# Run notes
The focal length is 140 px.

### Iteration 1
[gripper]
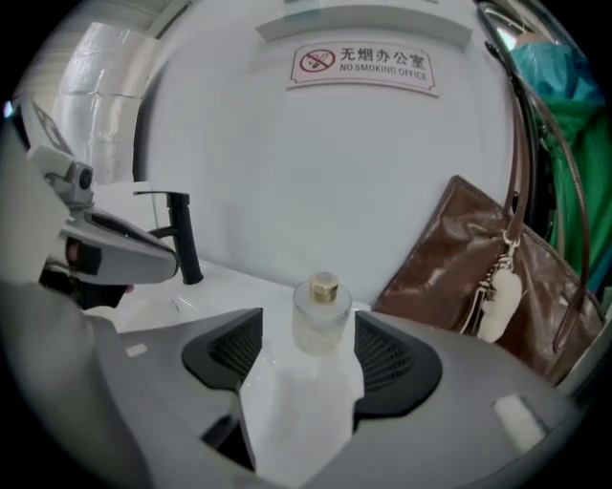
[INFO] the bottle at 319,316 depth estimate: 14.2 centimetres.

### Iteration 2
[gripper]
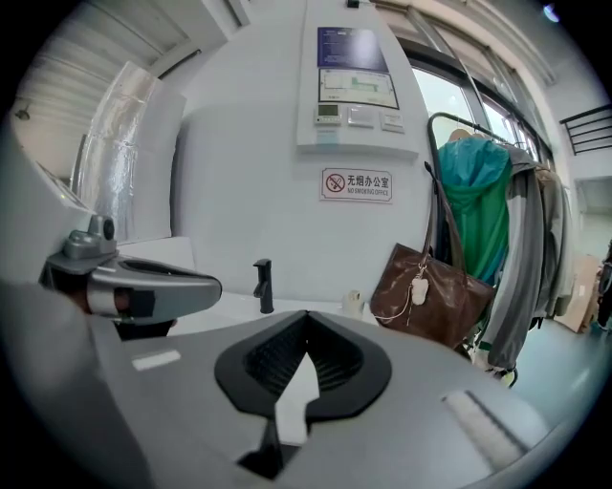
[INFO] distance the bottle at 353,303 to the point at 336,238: 21.6 centimetres.
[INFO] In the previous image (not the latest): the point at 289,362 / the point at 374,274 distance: 18.1 centimetres.
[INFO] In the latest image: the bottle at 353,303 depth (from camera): 38.1 centimetres.
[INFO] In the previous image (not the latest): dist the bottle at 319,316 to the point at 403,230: 17.2 centimetres.
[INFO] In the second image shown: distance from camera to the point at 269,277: 42.8 centimetres.
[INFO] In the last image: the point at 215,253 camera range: 53.0 centimetres.
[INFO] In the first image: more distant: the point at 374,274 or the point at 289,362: The point at 374,274.
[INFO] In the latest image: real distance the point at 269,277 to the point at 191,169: 59.9 centimetres.
